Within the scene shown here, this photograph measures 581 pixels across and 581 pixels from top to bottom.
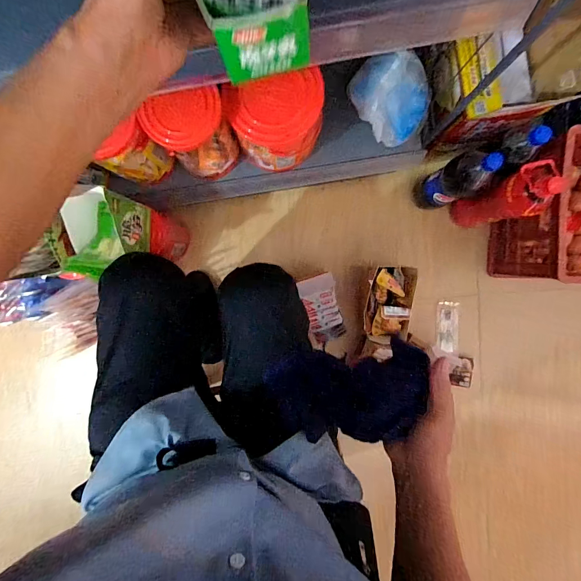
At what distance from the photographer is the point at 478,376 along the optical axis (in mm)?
934

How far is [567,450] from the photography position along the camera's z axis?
936 millimetres

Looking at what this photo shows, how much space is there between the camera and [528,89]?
638mm

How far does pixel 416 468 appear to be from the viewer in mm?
358

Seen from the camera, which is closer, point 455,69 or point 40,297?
point 455,69

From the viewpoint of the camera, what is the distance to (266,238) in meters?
0.912

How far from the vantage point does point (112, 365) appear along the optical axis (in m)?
0.443

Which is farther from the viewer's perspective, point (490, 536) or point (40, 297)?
point (490, 536)

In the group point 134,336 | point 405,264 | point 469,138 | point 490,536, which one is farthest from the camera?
point 490,536

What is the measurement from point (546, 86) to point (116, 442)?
941mm

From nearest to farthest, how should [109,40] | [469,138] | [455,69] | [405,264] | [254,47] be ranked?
[109,40] < [254,47] < [455,69] < [469,138] < [405,264]

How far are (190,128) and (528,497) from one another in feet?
4.191

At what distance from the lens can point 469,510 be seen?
974mm

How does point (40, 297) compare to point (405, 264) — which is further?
point (405, 264)

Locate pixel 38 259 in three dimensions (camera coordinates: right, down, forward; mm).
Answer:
(-462, -56, 606)

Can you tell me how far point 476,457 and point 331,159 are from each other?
0.923 meters

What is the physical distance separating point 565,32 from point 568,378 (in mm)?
841

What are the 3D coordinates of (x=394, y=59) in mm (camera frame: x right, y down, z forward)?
(195, -431, 617)

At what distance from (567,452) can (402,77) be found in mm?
1081

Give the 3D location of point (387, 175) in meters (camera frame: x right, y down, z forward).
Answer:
(0.256, -0.304, 0.877)

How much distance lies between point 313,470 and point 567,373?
890 mm

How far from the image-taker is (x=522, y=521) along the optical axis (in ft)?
3.161

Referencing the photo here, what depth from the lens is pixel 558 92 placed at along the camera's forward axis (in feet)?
1.973
